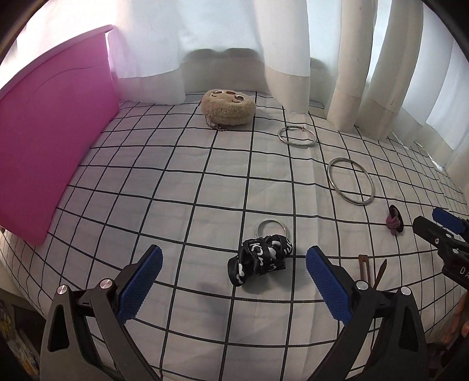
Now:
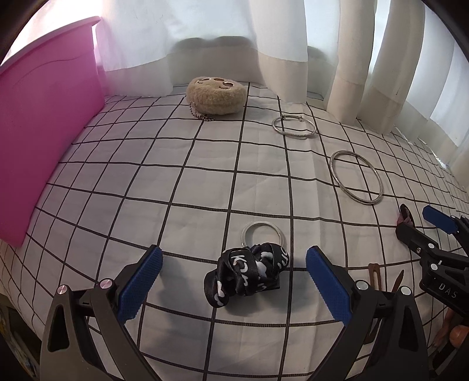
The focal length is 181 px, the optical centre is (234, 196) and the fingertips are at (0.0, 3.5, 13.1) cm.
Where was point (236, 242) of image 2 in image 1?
[250, 235]
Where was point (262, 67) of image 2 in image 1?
[268, 79]
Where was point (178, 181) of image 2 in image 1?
[200, 185]
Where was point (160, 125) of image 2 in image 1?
[178, 134]
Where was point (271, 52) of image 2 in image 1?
[278, 67]
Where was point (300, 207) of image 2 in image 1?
[301, 207]
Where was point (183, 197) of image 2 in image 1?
[205, 199]
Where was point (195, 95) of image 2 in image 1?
[210, 107]
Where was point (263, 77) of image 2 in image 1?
[269, 88]
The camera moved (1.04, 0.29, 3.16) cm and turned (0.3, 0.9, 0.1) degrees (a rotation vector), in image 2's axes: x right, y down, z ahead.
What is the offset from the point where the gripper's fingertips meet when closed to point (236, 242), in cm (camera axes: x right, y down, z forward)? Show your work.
Same point in image 1: (250, 235)
Lens distortion: too large to triangulate
Depth by eye ≈ 12.1 cm
Right of the camera = (x - centre x) × depth / focal length = (236 - 234) × 12.1 / 181 = 0.1 cm
Down from the camera = (y - centre y) × depth / focal length = (242 - 196) × 12.1 / 181 = 3.1 cm
From the fingertips = (right, down, depth) - fingertips = (0.1, 3.1, 12.1) - (0.0, 3.5, 13.1) = (0.1, -0.4, -1.0) cm
Between the fingers? yes
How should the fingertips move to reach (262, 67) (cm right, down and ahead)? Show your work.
Same point in image 1: (268, 79)
Lens distortion: too large to triangulate
Depth by eye ≈ 22.2 cm
Right of the camera ≈ 4.2 cm
Down from the camera ≈ -19.7 cm
From the fingertips = (right, down, depth) - fingertips = (4.2, -19.7, 22.2) - (0.0, 3.5, 13.1) = (4.2, -23.2, 9.1) cm
Between the fingers? no
